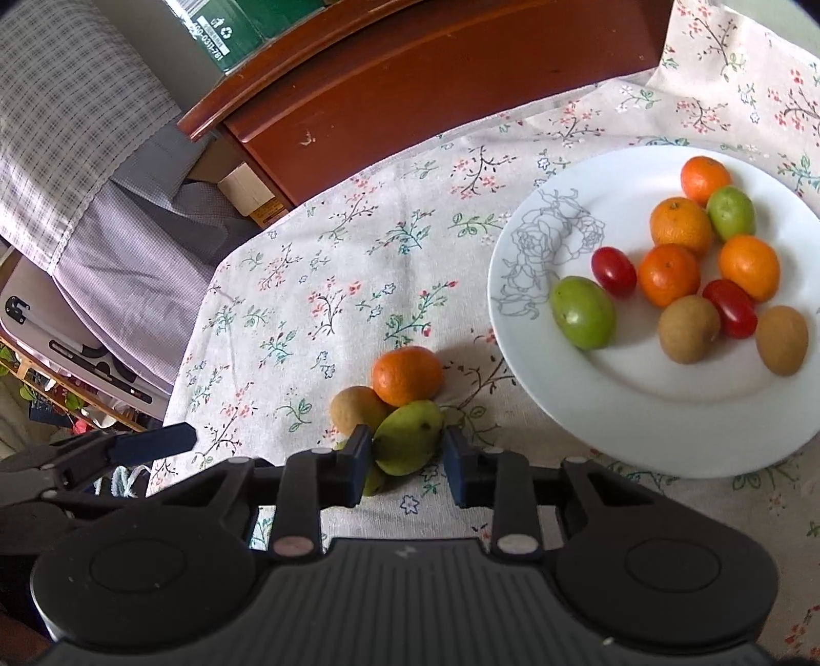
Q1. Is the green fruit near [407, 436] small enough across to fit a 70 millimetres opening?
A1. Yes

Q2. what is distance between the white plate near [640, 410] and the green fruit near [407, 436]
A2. 93 millimetres

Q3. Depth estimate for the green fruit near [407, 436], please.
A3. 141 millimetres

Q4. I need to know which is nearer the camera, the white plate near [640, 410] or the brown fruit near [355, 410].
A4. The white plate

